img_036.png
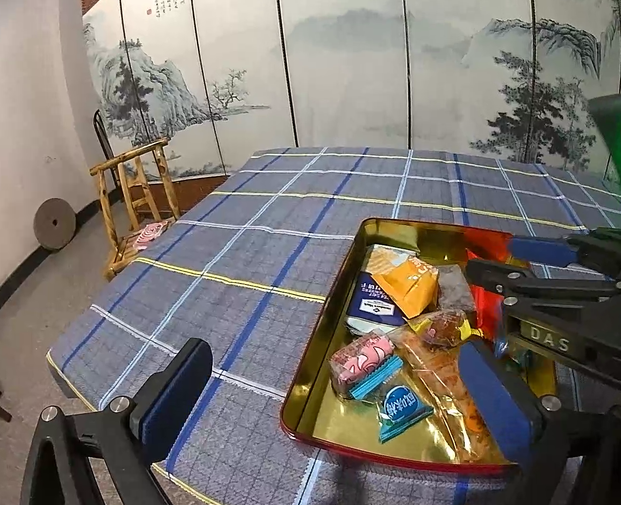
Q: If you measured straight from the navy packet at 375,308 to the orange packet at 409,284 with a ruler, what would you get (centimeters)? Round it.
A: 4
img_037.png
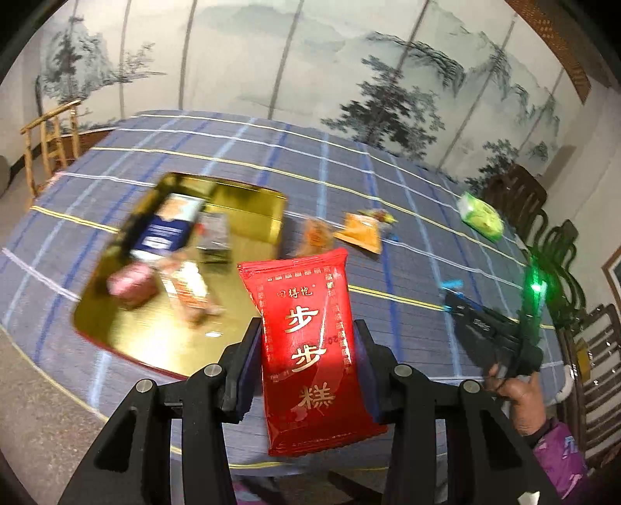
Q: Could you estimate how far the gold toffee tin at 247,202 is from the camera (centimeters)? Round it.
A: 31
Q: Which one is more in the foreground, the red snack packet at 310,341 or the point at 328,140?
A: red snack packet at 310,341
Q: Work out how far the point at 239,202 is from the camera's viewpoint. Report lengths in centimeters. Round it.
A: 31
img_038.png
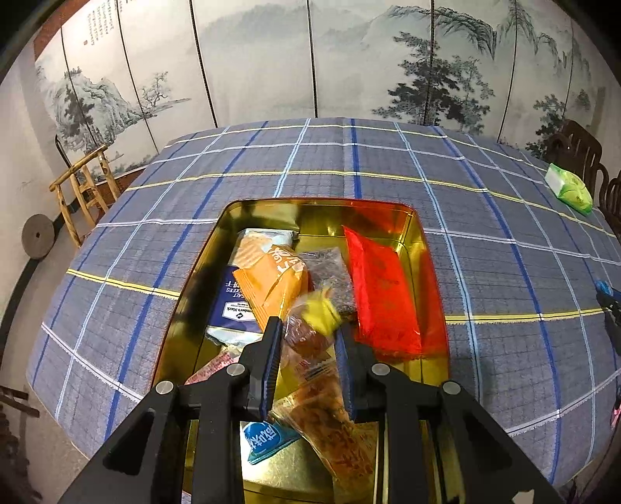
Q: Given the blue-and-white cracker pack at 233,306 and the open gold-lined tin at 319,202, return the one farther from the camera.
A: open gold-lined tin
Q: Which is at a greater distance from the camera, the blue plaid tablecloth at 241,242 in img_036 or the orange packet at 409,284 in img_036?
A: blue plaid tablecloth
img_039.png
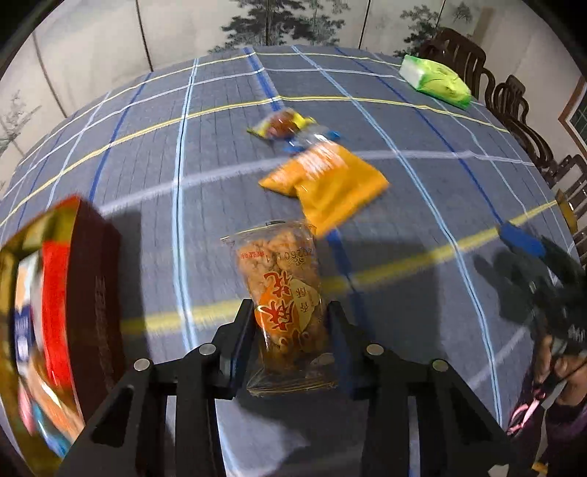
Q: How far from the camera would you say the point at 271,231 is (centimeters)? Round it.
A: 12
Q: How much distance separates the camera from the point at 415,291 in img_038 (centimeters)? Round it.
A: 18
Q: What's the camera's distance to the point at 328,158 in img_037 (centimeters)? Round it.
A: 49
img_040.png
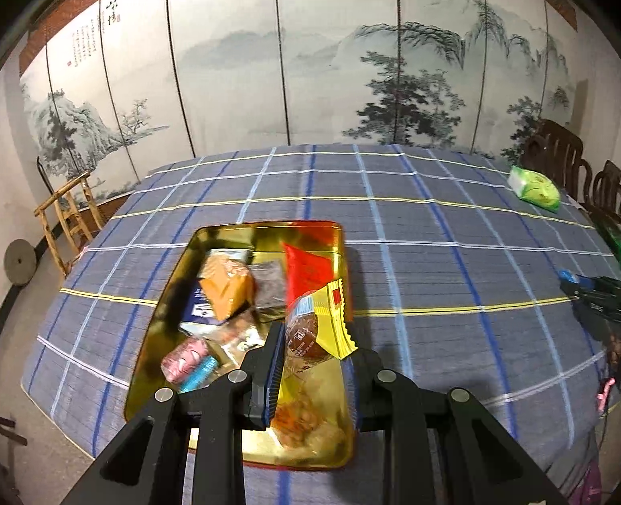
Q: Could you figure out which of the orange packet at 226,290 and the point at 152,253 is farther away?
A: point at 152,253
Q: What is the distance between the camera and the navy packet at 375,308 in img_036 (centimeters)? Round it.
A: 25
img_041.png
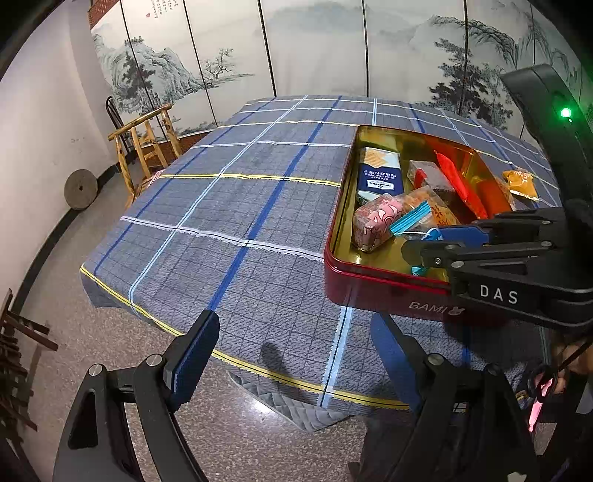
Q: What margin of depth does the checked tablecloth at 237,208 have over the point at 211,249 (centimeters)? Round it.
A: 4
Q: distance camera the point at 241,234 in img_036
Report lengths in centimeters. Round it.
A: 42
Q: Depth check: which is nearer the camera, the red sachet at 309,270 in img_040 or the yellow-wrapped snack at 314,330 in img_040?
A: yellow-wrapped snack
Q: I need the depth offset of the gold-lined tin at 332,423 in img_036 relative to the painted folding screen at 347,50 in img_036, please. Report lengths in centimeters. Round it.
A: -75
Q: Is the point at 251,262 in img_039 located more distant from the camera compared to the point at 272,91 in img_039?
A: no
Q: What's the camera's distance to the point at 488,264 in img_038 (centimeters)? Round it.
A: 21
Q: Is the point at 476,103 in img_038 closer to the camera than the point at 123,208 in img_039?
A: no
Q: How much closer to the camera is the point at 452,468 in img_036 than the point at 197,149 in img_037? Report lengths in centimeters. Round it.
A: 29
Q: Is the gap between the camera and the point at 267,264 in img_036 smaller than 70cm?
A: yes
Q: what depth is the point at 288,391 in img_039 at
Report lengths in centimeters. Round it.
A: 11
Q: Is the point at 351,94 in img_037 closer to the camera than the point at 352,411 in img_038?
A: no
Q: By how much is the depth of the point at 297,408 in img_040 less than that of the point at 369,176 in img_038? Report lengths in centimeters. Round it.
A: 16
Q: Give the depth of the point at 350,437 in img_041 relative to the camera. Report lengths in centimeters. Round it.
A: 52
